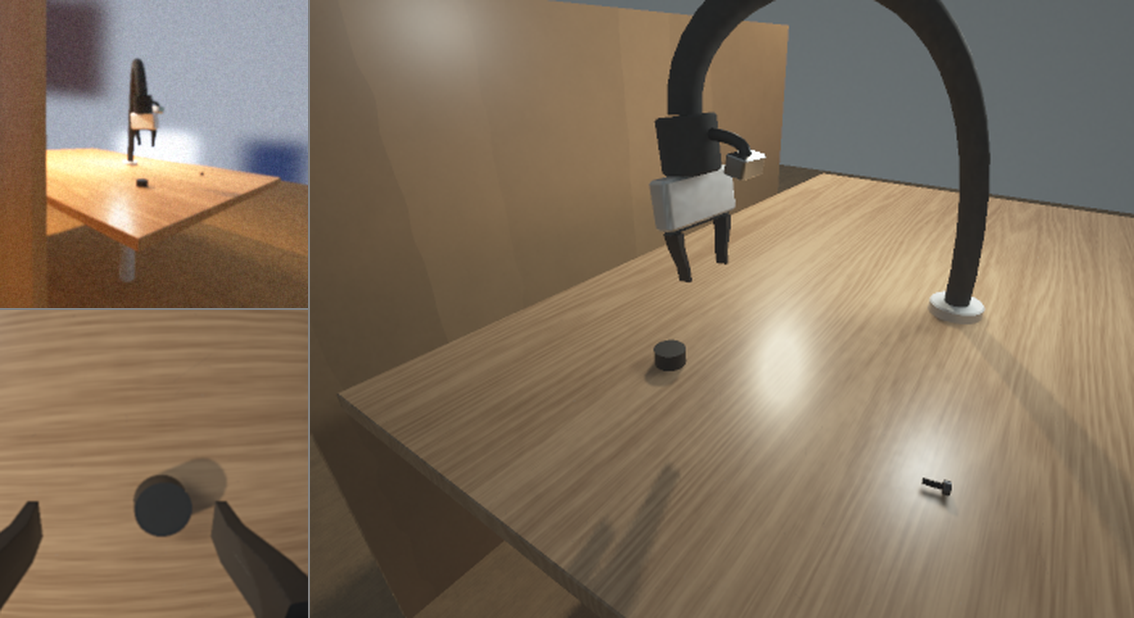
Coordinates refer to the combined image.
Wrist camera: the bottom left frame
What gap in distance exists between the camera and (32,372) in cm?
26.2

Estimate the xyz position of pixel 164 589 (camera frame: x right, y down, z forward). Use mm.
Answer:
(11, 120, 317)

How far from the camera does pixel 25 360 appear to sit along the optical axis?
10.19 inches

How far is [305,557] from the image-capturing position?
0.324 meters

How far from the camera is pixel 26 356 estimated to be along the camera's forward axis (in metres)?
0.259

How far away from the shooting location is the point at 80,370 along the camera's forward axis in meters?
0.265

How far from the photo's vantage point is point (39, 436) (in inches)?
10.80

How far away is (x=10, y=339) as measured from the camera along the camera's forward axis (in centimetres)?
25.4

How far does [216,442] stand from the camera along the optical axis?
0.288m
